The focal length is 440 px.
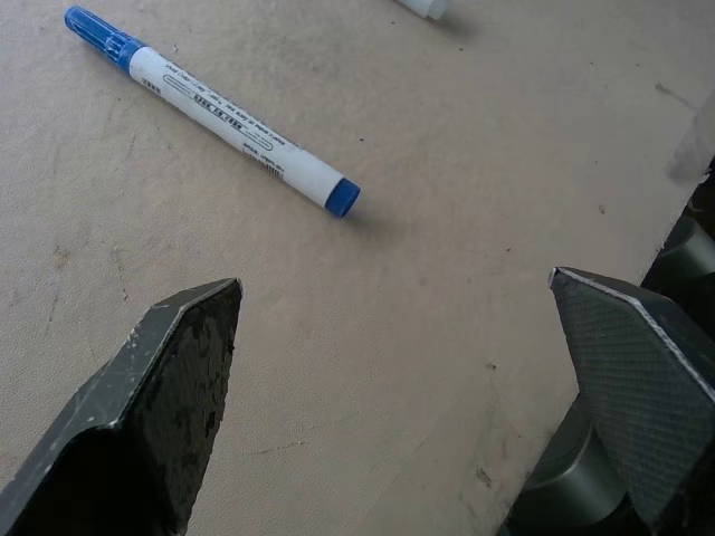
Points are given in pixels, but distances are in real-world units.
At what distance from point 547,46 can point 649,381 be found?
9.35 inches

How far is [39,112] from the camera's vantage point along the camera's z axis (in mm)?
164

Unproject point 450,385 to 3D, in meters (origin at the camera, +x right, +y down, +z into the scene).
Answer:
(0.032, 0.041, 0.154)

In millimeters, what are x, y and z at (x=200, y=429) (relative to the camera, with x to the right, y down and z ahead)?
(-27, 28, 76)

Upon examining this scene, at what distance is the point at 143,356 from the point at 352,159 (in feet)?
0.450

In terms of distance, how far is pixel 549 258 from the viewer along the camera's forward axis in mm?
186

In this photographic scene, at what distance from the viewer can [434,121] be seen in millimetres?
204

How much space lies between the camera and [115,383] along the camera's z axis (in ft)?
0.200

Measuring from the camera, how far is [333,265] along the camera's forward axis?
0.164 meters

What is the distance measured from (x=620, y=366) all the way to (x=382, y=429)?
85 millimetres

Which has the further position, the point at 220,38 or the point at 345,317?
the point at 220,38

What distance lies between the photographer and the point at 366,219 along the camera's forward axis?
175mm

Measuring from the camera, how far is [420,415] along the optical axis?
14.7cm

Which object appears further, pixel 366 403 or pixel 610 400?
pixel 366 403

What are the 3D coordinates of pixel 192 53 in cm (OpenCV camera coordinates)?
(-7.2, -9.4, 19.0)

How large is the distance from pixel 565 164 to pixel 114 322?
202 mm

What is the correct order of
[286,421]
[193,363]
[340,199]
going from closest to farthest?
[193,363] → [286,421] → [340,199]

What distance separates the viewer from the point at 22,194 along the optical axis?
14.9cm

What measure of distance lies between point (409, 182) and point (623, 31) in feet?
0.641

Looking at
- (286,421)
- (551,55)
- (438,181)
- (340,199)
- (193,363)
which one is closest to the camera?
(193,363)

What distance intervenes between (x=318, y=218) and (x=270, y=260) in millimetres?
26

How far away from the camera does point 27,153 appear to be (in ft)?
0.511

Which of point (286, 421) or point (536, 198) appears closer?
point (286, 421)
